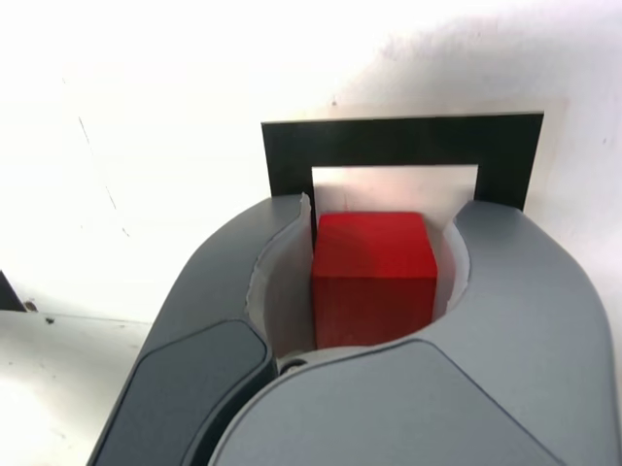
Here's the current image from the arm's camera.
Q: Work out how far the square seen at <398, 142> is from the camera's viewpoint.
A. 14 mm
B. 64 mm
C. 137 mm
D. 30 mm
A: C
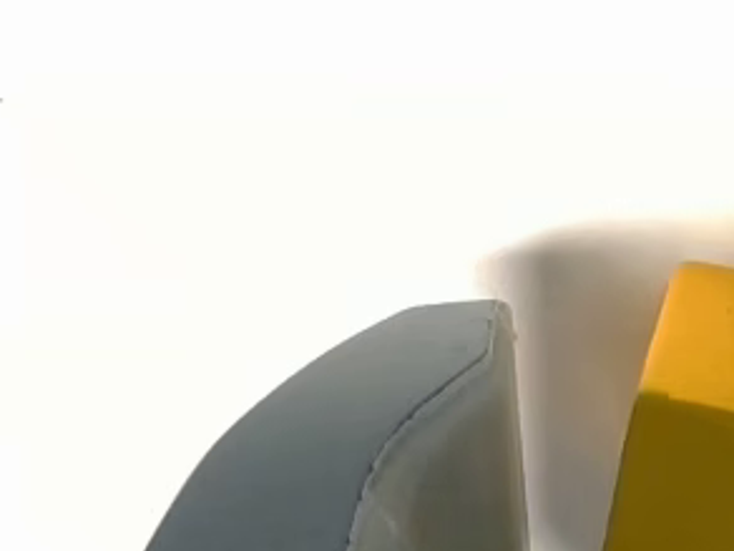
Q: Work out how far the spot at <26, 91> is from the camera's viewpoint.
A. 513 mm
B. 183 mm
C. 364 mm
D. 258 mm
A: B
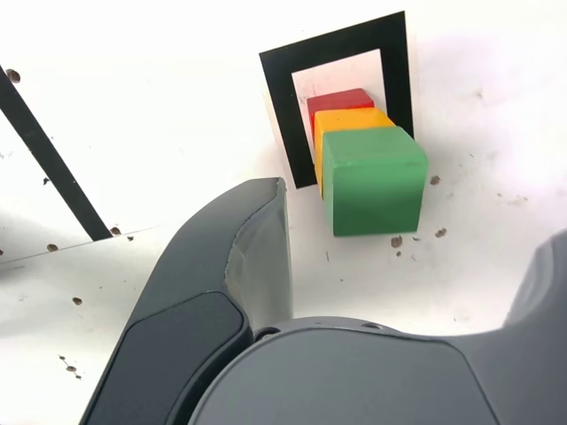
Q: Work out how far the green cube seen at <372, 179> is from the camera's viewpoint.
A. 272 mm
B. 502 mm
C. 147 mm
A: C
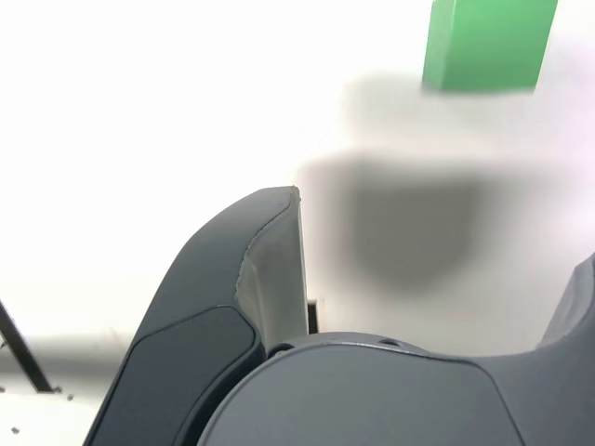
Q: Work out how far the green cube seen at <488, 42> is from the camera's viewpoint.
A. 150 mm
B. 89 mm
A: A
